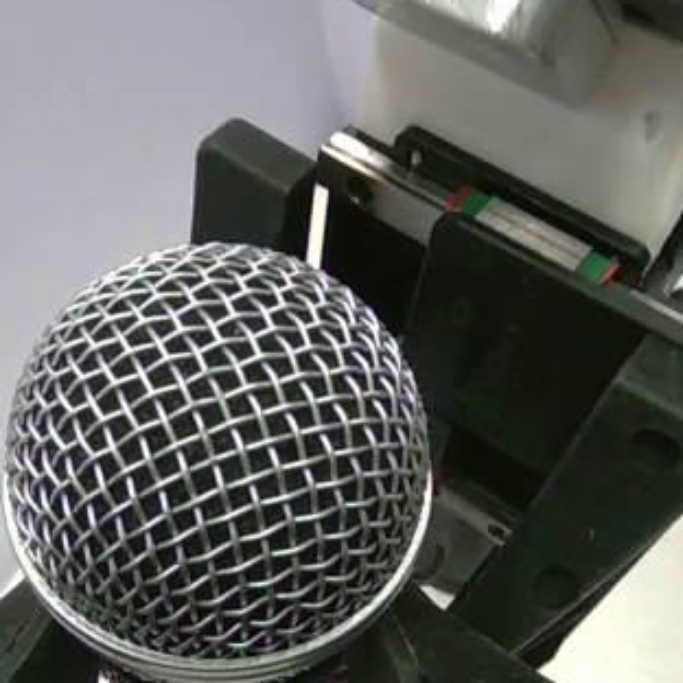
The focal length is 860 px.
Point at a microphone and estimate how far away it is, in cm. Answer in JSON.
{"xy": [220, 462], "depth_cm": 9.2}
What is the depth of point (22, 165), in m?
0.568
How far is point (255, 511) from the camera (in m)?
0.093
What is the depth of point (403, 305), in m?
0.183
